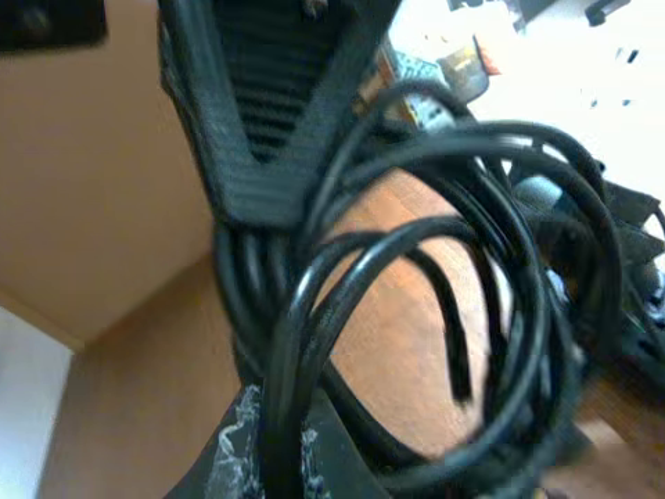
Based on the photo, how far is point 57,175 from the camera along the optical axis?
725 mm

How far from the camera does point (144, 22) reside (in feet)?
2.13

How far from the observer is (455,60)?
2.29 m

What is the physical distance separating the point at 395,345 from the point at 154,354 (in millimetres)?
450

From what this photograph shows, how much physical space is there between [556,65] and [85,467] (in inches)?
95.45

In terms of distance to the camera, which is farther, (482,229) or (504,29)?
(504,29)

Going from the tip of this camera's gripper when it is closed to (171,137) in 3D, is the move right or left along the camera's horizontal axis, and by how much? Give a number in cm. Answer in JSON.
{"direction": "left", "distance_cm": 26.6}

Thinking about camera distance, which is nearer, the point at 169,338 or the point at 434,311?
the point at 434,311

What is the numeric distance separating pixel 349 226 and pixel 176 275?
403 millimetres

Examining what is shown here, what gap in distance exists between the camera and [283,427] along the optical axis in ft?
0.27

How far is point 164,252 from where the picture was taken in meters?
0.85

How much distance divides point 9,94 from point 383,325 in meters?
0.65

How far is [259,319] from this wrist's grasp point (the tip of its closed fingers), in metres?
0.02

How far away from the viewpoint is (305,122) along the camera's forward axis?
0.10 meters

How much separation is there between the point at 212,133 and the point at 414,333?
16.93 inches

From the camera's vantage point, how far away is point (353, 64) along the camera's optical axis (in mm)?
108

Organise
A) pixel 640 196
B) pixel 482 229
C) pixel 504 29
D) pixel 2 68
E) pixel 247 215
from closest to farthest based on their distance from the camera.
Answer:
pixel 247 215 → pixel 482 229 → pixel 640 196 → pixel 2 68 → pixel 504 29

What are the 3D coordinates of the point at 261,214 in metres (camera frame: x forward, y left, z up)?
(0.098, 0.016, 0.008)

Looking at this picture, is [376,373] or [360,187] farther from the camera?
[376,373]

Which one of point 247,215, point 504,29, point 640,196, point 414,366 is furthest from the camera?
point 504,29

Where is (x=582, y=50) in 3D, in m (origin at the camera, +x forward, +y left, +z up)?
(2.178, -1.148, 0.918)

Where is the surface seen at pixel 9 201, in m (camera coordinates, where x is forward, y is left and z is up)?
(0.725, 0.560, 0.083)

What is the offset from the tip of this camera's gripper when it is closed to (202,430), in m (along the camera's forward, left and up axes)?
(0.467, 0.156, -0.198)

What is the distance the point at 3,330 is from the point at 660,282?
96.6 cm

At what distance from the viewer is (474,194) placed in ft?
0.45

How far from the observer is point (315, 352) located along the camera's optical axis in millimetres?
92

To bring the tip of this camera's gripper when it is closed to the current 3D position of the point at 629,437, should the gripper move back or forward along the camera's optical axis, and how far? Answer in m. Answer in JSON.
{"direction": "forward", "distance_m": 0.245}
